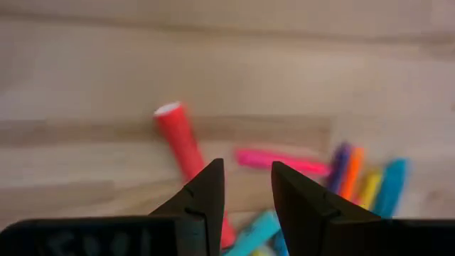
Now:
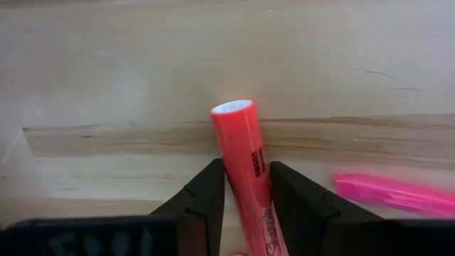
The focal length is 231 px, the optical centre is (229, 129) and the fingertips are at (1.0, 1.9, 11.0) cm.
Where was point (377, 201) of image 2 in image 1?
[260, 164]
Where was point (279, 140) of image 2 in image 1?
[200, 129]
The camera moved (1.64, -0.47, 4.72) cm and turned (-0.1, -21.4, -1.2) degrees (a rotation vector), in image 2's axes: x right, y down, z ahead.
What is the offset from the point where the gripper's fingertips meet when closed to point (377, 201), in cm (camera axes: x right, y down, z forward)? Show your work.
Same point in image 1: (260, 164)
Lens distortion: small
With the camera's turn undone = (260, 164) rotated by (0.1, 21.4, 1.2) degrees = (356, 170)
Parallax in y = 170 - 201 = -31 px
Pixels from centre = 170 - 129 = 41 px
Depth = (focal length * move down - pixels from centre * move ahead) / parallax = (231 * (-0.47) - 41 * 4.72) / (-31) = (-108.57 - 193.52) / (-31) = -302.09 / (-31) = 9.7 cm
Right of the camera = (x - centre x) * depth / focal length = (377 - 229) * 9.7 / 231 = 6.2 cm
Down from the camera = (y - centre y) * depth / focal length = (201 - 129) * 9.7 / 231 = 3.0 cm
Offset = (right, down, depth) - fingertips = (6.2, 3.0, 9.7) - (1.0, 1.9, 11.0) = (5.2, 1.1, -1.3) cm
Between the fingers? no
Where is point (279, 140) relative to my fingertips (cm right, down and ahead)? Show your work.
Same point in image 1: (200, 129)
Lens distortion: small
With the camera's turn undone = (200, 129) rotated by (0.1, 21.4, 1.2) degrees = (288, 129)
Parallax in y = 129 - 140 = -11 px
Pixels from centre = 129 - 129 = 0 px
Depth = (focal length * move down - pixels from centre * move ahead) / parallax = (231 * (-0.47) - 0 * 4.72) / (-11) = (-108.57 - 0) / (-11) = -108.57 / (-11) = 9.9 cm
Right of the camera = (x - centre x) * depth / focal length = (279 - 229) * 9.9 / 231 = 2.1 cm
Down from the camera = (y - centre y) * depth / focal length = (140 - 129) * 9.9 / 231 = 0.5 cm
Offset = (right, down, depth) - fingertips = (2.1, 0.5, 9.9) - (1.0, 1.9, 11.0) = (1.1, -1.4, -1.1) cm
Between the fingers? maybe
